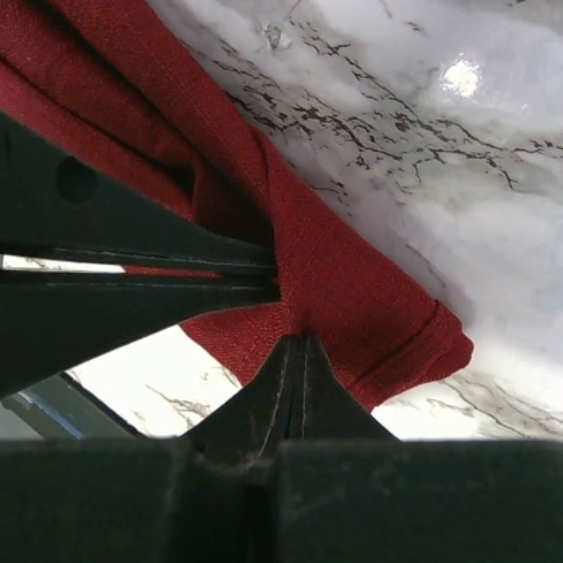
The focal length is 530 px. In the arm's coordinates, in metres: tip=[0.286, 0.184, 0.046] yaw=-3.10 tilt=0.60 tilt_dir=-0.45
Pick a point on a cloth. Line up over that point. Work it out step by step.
Cloth: pixel (47, 34)
Where the gripper would land: (355, 289)
Gap right in the image ≈ -0.084 m
Gap up in the image ≈ 0.076 m
Image right, in the arm's axes = (cos(yaw), sin(yaw)) = (cos(-3.10), sin(-3.10)) = (-0.999, -0.042)
Image up, in the arm's axes = (-sin(yaw), cos(yaw)) = (0.042, -0.999)
Move = gap right × image right + gap up × image up = -0.084 × (-0.999, -0.042) + 0.076 × (0.042, -0.999) = (0.087, -0.072) m
New position = tip + move = (0.286, 0.184) + (0.087, -0.072) = (0.373, 0.112) m
Length of the move = √(0.087² + (-0.072)²) = 0.113 m
Lined up before moving (within 0.02 m)? 0.113 ≥ 0.02, so no
